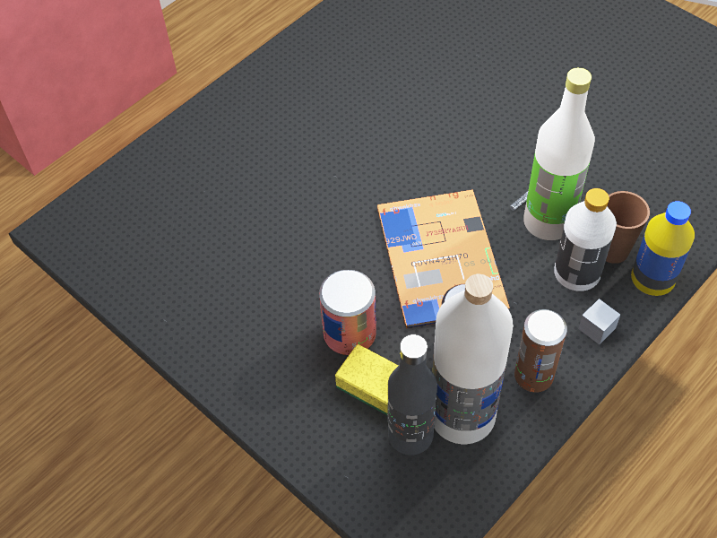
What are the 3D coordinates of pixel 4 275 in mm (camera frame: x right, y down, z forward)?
(-804, 15, 2306)

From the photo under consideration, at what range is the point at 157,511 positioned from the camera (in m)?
1.98

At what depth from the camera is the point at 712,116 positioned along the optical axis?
164.2 centimetres

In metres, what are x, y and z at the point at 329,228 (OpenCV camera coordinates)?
(-0.044, -0.062, 1.535)

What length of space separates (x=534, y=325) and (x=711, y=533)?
2.955 feet

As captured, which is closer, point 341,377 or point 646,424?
point 341,377

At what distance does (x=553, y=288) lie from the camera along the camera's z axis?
1.46 metres

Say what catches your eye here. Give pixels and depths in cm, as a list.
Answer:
- book [436, 251]: 149.4 cm
- can [539, 350]: 127.3 cm

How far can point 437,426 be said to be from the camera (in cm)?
132.5

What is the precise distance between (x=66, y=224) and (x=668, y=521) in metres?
1.24

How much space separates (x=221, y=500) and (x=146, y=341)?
659 mm

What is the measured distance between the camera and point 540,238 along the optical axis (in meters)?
1.51

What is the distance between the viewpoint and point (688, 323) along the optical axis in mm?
2186

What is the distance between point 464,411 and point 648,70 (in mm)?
768

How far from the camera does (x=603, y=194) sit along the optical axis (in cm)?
133.7

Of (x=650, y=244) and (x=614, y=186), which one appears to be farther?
(x=614, y=186)

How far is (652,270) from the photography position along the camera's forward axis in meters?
1.41

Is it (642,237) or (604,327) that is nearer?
(604,327)
